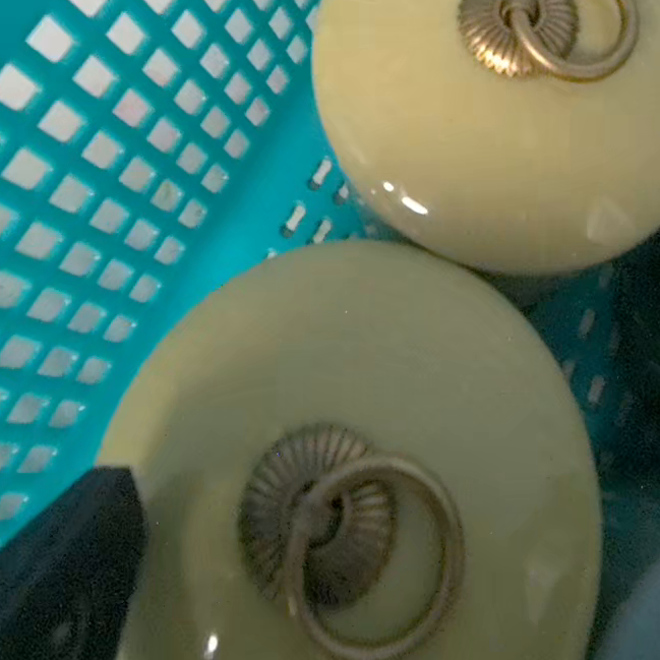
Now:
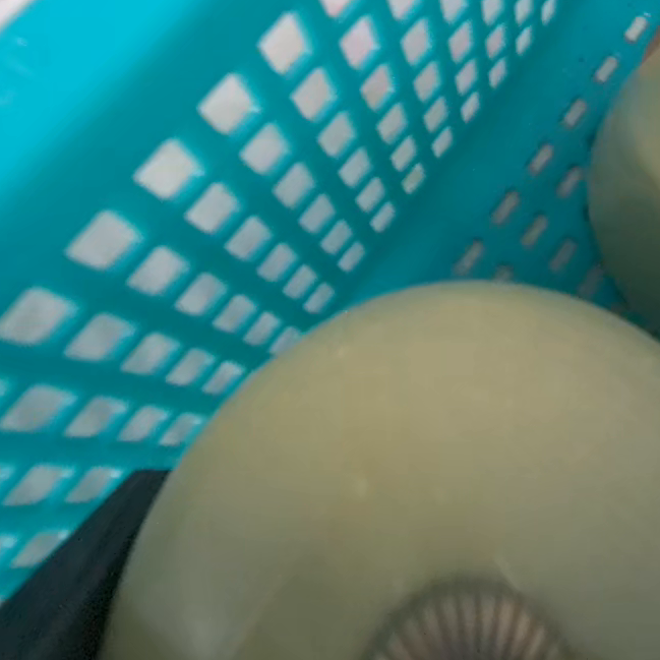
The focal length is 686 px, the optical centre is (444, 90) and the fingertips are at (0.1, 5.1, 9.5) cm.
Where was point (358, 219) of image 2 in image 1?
[135, 256]
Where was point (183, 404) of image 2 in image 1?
out of view
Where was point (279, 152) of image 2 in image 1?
[10, 219]
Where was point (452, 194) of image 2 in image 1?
[246, 215]
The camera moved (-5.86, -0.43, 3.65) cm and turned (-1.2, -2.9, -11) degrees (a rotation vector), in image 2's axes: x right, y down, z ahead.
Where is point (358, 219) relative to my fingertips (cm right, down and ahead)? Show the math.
Same point in image 1: (135, 256)
Lens distortion: small
Without the rotation = (135, 256) rotated by (1.2, 2.9, 11) degrees = (153, 180)
Parallax in x = 153 − 358 = -205 px
Pixels from centre = 153 − 444 = -291 px
Depth = (focal length × move right − pixels from centre × move ahead) ÷ parallax = (686 × (-5.86) − (-291) × 3.65) ÷ (-205) = (-4019.96 − (-1062.15)) ÷ (-205) = -2957.81 ÷ (-205) = 14.4 cm
Right of the camera ≈ -1.8 cm
Down from the camera ≈ 2.5 cm
From the fingertips = (right, down, depth) − fingertips = (-1.8, 2.5, 14.4) − (0.1, 5.1, 9.5) = (-1.9, -2.6, 4.9) cm
Between the fingers? no
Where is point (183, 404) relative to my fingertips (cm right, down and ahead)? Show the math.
Same point in image 1: out of view, so can't triangulate
Estimated depth ≈ 12.4 cm
Right of the camera ≈ -4.7 cm
Down from the camera ≈ 5.3 cm
From the fingertips = (right, down, depth) − fingertips = (-4.7, 5.3, 12.4) − (0.1, 5.1, 9.5) = (-4.8, 0.2, 2.9) cm
Between the fingers? no
